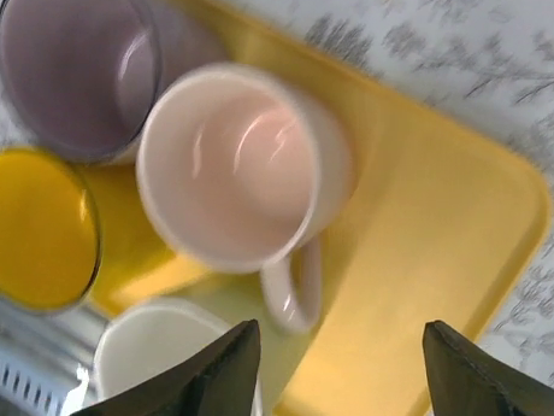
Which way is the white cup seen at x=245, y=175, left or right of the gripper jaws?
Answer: Left.
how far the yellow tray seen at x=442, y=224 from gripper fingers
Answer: 5.8 in.
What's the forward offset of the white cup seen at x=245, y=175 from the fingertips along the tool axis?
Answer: 5.9 in.
